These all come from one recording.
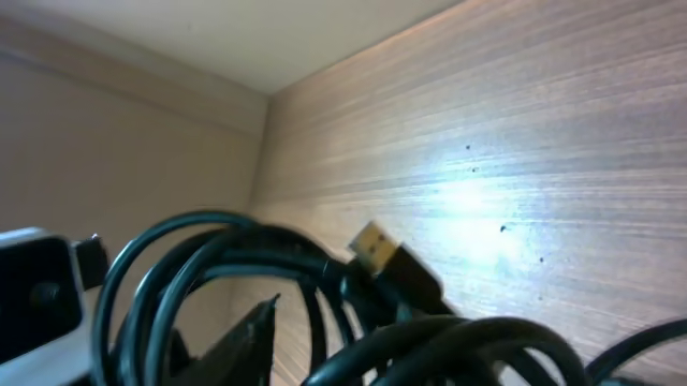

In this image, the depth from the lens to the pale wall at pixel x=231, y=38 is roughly 642 millimetres.
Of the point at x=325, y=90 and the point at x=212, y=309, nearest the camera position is the point at x=325, y=90.
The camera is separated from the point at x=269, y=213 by 782 millimetres.
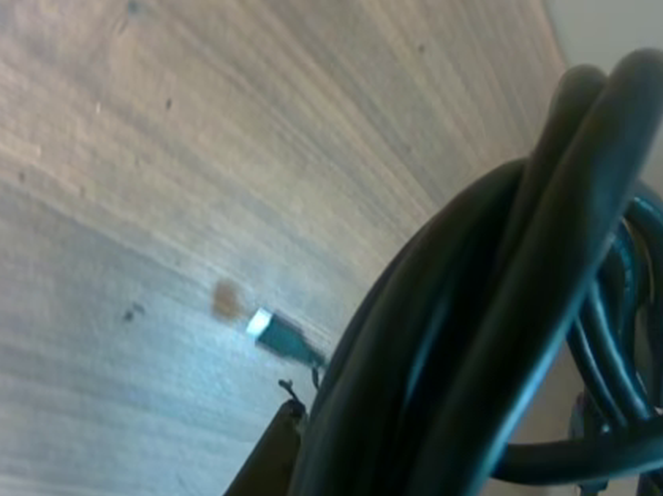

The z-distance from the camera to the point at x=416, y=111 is 394 millimetres.
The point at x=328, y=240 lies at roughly 360 millimetres from the camera.
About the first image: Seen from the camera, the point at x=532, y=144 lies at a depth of 339 millimetres.
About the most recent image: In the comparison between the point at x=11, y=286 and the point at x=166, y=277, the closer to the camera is the point at x=11, y=286.
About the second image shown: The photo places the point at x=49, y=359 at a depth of 247 millimetres.
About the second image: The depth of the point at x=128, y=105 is 246 millimetres.
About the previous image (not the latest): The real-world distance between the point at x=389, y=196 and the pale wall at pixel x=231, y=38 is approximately 428 millimetres.
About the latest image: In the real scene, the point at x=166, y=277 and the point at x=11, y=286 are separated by 74 millimetres, point to point.
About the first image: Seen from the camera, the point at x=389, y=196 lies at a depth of 486 millimetres.
